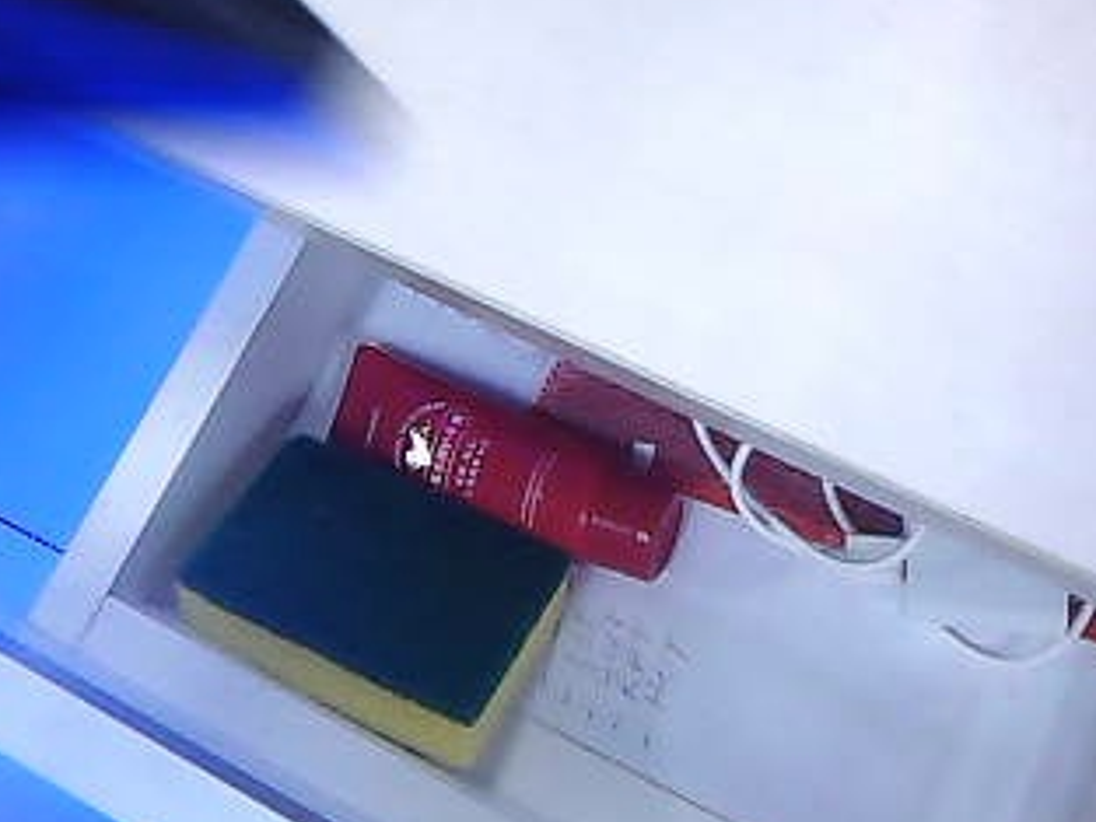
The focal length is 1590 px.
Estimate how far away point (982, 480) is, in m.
0.35
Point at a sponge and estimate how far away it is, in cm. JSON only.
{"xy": [358, 585], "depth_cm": 48.1}
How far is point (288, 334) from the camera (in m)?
0.52
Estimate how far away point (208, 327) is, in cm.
50.0
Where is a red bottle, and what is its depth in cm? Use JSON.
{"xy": [470, 445], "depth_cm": 51.4}
